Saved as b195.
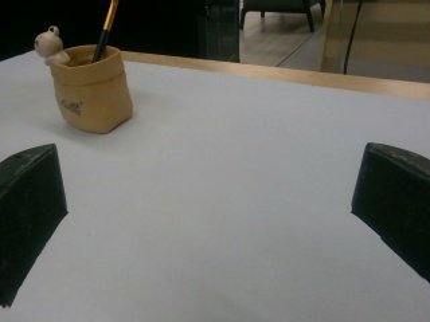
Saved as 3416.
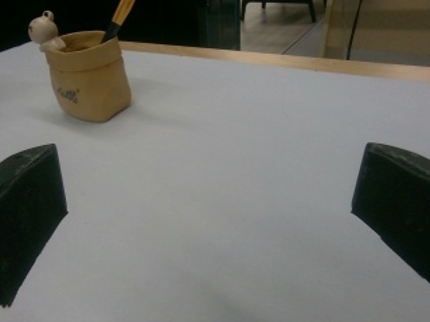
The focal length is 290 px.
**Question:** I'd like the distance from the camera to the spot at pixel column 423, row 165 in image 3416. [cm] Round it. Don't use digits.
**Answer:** Eight centimetres

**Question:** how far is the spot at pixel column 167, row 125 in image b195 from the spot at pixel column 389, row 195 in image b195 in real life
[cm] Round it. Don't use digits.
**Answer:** Twenty-seven centimetres

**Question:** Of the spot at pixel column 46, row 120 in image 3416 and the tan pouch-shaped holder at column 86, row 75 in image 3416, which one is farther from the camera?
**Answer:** The spot at pixel column 46, row 120 in image 3416

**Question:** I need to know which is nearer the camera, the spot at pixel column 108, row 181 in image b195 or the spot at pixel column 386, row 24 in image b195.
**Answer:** The spot at pixel column 108, row 181 in image b195

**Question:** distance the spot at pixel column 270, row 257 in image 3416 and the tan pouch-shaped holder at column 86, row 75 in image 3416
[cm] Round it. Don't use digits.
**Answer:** Twenty-three centimetres

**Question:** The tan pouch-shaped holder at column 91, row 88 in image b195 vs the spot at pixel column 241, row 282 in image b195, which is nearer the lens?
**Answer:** The spot at pixel column 241, row 282 in image b195

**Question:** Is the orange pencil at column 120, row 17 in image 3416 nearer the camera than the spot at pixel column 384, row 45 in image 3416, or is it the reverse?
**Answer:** The orange pencil at column 120, row 17 in image 3416

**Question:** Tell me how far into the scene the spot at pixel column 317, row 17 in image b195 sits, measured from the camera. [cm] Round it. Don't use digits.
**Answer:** Three hundred forty-three centimetres

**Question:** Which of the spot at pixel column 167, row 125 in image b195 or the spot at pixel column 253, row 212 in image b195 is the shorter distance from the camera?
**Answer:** The spot at pixel column 253, row 212 in image b195

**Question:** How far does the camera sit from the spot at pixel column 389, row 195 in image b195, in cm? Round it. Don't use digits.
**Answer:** Eight centimetres

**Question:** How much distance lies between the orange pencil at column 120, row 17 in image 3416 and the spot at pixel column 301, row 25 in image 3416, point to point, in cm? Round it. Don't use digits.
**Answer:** Three hundred thirteen centimetres

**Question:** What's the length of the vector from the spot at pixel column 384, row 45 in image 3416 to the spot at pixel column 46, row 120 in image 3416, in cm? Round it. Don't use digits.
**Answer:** One hundred forty-eight centimetres

